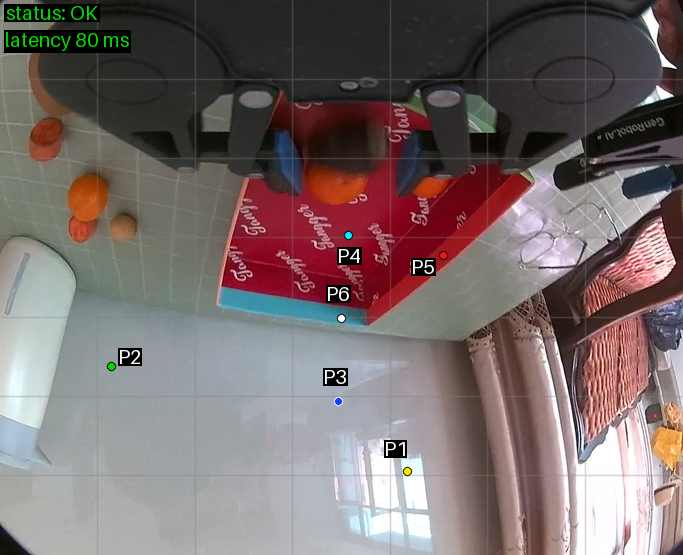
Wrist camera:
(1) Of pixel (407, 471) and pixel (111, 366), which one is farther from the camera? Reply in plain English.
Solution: Between pixel (111, 366) and pixel (407, 471), the more distant from the lens is pixel (407, 471).
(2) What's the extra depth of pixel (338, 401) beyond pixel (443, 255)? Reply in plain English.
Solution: Depth-wise, pixel (338, 401) exceeds pixel (443, 255) by 224 mm.
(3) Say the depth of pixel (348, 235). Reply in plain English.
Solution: The estimated depth of pixel (348, 235) from the camera is 304 mm.
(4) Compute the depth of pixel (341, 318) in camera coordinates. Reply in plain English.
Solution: Seen from the camera, pixel (341, 318) lies at a depth of 340 mm.
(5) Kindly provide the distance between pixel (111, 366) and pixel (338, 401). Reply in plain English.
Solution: Pixel (111, 366) and pixel (338, 401) are 353 mm apart.
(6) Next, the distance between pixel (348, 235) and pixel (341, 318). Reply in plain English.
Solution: The vector from pixel (348, 235) to pixel (341, 318) has a length of 94 mm.
